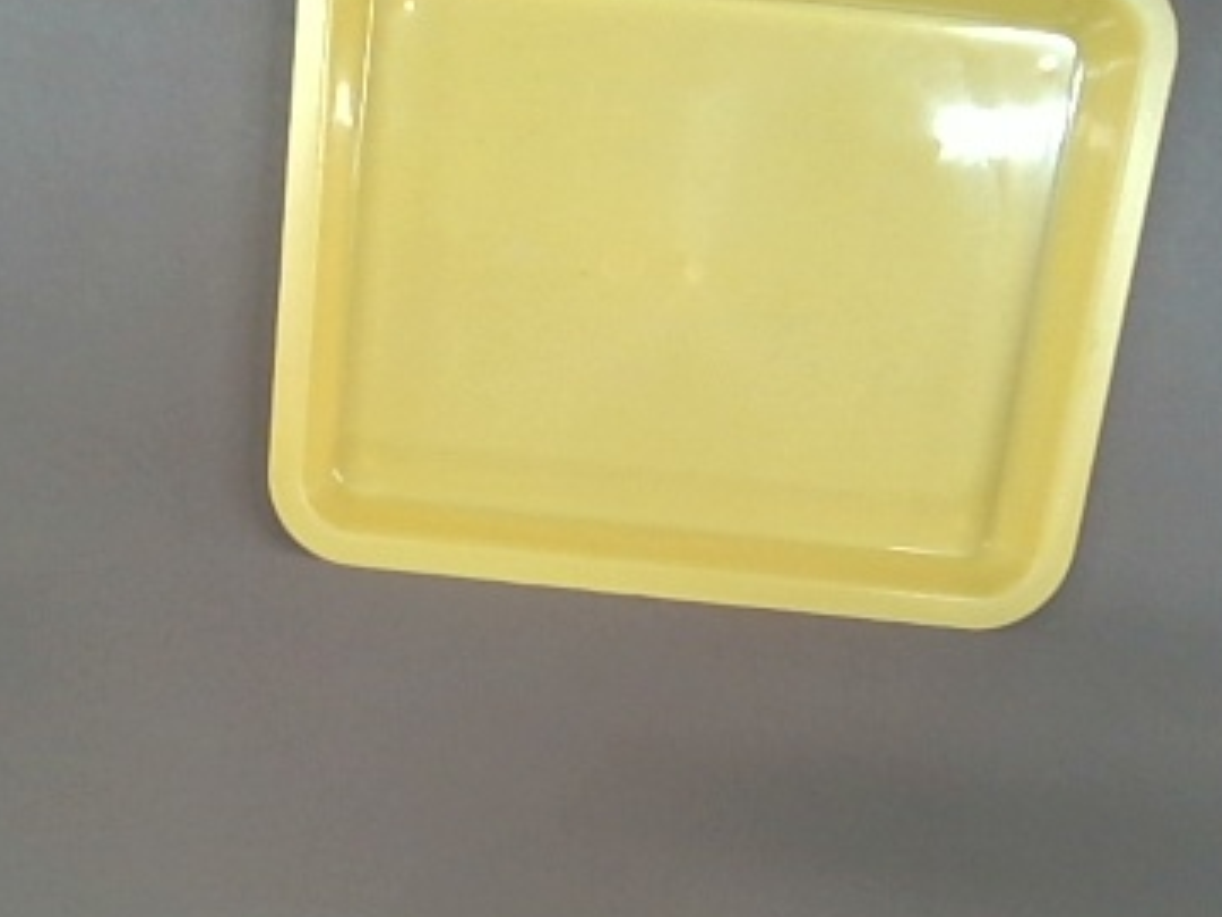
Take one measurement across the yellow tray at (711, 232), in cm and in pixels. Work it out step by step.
Actual span ≈ 33.4 cm
Opposite edges: (288, 215), (1125, 297)
Apparent span = √((1125 - 288)² + (297 - 215)²) = 841 px
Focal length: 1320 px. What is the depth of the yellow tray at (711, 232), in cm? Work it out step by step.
Distance from the camera = focal length · actual span / apparent span = 1320 · 33.4 / 841 = 52.4 cm
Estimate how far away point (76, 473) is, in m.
0.575
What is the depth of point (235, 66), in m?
0.533
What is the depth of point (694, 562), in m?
0.552
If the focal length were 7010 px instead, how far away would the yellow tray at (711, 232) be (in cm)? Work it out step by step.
Distance from the camera = focal length · actual span / apparent span = 7010 · 33.4 / 841 = 278.4 cm
